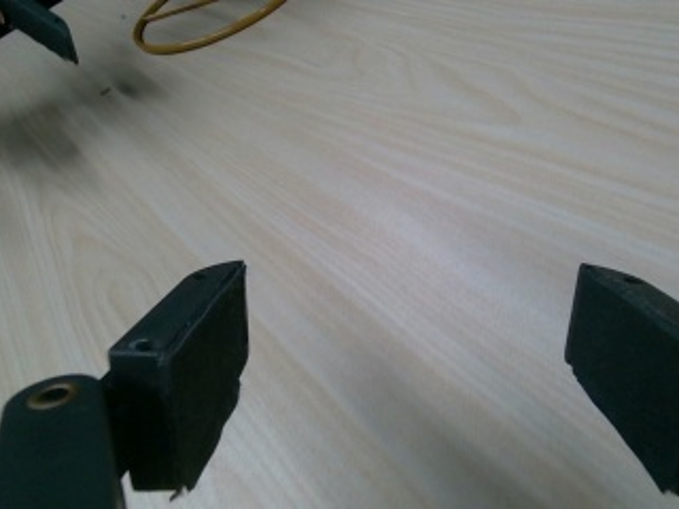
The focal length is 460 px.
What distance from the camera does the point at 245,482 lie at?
0.136 meters

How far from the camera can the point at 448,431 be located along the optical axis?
0.410 feet

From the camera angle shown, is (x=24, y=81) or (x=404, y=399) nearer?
(x=404, y=399)

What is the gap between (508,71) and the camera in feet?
0.669

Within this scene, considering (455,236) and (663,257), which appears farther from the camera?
(455,236)

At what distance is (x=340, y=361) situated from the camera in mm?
148

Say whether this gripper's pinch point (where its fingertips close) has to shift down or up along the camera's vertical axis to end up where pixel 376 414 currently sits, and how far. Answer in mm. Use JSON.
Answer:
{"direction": "down", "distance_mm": 38}

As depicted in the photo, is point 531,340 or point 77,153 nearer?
point 531,340

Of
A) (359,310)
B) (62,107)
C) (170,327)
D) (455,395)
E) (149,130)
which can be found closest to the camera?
(170,327)

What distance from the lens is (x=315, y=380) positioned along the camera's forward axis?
0.484ft

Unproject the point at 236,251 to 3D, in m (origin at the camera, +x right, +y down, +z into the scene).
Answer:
(-0.043, -0.001, 0.195)

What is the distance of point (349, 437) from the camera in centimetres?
13.3

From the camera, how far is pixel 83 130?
318 mm

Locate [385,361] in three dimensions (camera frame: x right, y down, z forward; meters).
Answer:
(0.014, 0.033, 0.143)

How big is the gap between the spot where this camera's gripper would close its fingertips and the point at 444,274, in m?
0.047

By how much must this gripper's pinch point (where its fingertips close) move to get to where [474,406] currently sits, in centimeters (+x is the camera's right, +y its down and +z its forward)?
(2.3, 3.4, 1.4)

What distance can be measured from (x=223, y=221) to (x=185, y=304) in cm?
13.5

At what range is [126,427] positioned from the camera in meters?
0.067

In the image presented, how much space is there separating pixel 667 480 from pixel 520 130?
14.3 cm

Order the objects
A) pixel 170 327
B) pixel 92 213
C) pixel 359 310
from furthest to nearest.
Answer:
pixel 92 213, pixel 359 310, pixel 170 327

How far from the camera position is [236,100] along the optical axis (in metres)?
0.271

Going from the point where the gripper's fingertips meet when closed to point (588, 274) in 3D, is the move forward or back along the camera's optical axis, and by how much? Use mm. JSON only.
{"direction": "back", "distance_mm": 25}

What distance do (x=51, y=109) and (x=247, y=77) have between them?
0.179 m

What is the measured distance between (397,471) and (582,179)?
11.5cm

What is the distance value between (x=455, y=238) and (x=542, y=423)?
0.220 ft

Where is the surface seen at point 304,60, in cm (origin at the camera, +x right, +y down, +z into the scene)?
(-2.0, -11.4, 27.2)

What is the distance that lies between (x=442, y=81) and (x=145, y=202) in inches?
6.30
